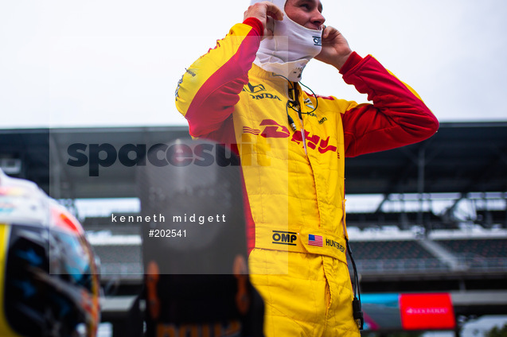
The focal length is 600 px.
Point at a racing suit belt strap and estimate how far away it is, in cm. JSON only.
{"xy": [301, 242], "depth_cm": 152.8}
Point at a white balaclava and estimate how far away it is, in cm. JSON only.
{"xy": [286, 31], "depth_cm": 173.5}
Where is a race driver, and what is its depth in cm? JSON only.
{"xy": [297, 157], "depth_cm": 165.4}
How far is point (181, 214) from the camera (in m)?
1.153
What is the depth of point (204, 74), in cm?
147.6
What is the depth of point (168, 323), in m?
1.118
